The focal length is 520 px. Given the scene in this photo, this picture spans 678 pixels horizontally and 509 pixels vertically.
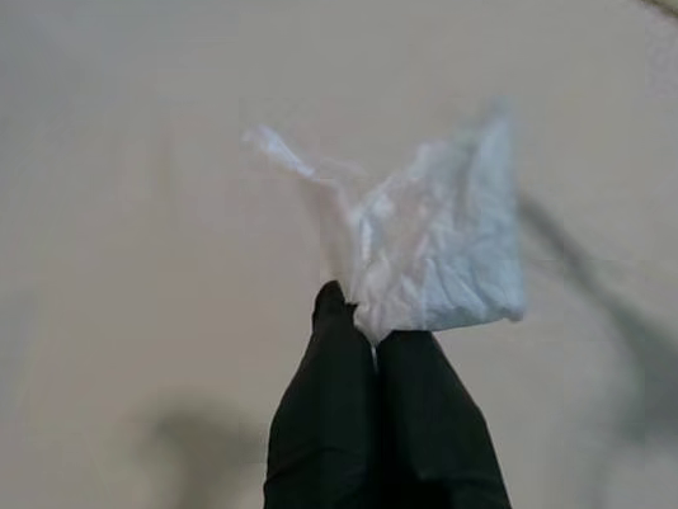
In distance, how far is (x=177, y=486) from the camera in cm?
25.0

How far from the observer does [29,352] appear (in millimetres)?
286

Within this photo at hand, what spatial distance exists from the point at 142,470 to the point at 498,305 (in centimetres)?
23.2

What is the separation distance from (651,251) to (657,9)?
0.44 metres

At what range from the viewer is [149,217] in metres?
0.35

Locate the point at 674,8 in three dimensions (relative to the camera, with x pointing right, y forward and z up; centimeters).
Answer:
(41.4, 63.9, 30.5)

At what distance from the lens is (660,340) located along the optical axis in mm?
329

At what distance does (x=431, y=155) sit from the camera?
0.09m

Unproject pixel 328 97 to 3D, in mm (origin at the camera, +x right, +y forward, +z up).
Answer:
(-10, 460, 141)

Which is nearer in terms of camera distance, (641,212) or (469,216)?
(469,216)

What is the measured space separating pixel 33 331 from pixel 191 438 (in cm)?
11.6

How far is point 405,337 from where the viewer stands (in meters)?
0.08

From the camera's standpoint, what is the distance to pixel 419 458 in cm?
6.3

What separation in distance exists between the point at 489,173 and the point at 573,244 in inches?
12.62

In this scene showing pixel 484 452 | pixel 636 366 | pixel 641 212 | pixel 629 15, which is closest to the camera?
pixel 484 452

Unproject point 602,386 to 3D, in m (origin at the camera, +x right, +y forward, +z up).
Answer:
(0.153, 0.306, -0.077)

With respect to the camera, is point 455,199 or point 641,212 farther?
point 641,212

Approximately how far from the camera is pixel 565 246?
1.216 feet

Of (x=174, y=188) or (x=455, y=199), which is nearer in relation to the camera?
(x=455, y=199)

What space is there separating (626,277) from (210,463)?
0.29 meters

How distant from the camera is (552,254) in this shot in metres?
0.36

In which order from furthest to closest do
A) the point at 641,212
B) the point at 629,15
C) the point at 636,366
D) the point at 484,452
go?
1. the point at 629,15
2. the point at 641,212
3. the point at 636,366
4. the point at 484,452
